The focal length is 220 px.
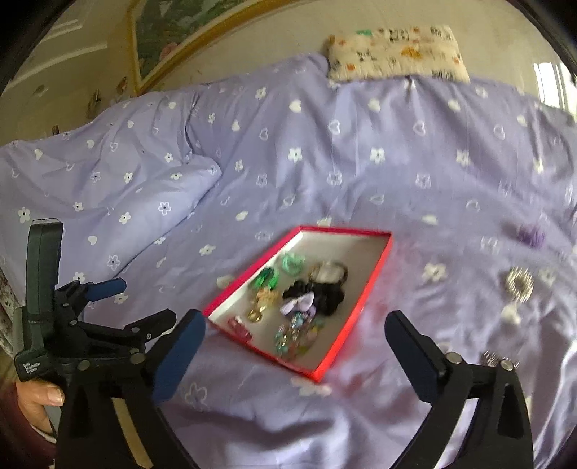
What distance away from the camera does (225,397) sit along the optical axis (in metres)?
0.18

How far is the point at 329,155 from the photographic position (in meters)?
0.58

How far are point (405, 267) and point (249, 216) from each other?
0.43m

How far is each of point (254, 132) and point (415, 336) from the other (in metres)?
0.73

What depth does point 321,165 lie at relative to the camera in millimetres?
594

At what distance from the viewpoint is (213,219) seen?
2.105 feet

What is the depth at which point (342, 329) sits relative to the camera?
0.23 metres

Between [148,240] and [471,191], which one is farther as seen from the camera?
[148,240]

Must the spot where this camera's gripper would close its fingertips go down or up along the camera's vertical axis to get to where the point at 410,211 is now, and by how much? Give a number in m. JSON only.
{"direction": "up", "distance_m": 0.114}

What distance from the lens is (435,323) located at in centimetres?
22.4

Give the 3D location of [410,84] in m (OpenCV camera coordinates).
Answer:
(0.336, -0.468, 0.443)

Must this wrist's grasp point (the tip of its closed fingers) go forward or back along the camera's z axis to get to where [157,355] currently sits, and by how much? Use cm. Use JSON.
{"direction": "back", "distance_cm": 6.4}

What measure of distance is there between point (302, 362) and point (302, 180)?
494 millimetres

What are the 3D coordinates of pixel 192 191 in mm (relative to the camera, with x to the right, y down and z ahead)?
(-352, -197, 707)

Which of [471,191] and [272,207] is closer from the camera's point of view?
[471,191]

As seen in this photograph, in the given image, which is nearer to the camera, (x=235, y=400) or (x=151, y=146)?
(x=235, y=400)

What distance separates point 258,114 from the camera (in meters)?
0.61

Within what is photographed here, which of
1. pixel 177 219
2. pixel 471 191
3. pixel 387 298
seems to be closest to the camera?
pixel 387 298

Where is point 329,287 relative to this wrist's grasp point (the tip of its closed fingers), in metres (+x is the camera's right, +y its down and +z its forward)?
(0.050, 0.020, 0.176)

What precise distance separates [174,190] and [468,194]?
34.03 inches

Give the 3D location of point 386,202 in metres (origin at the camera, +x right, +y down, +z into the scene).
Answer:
(0.214, -0.103, 0.473)

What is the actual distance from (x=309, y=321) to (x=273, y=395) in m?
0.12

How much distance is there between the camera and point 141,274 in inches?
18.55

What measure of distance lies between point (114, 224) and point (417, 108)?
940 millimetres

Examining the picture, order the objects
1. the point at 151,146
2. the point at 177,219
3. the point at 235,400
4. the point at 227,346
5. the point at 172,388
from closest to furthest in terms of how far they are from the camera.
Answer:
the point at 172,388 < the point at 235,400 < the point at 227,346 < the point at 177,219 < the point at 151,146

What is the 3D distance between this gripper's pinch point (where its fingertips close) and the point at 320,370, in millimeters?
112

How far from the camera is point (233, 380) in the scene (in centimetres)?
20.0
